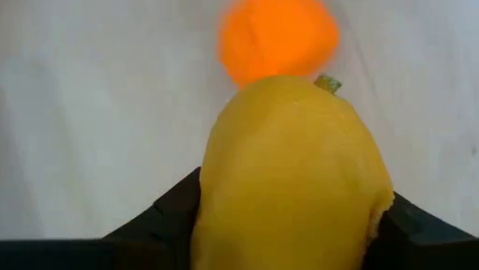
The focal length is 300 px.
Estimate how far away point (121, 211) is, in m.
0.235
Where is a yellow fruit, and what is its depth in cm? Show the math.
Pixel: (298, 188)
Opposite edges: (201, 184), (391, 184)
Span in the image = 391 - 201 = 190 px
Actual span ≈ 5.0 cm
Distance from the camera = focal length * actual span / span in the image = 300 * 5.0 / 190 = 7.9 cm
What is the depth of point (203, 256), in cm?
7.5
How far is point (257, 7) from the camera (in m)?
0.174
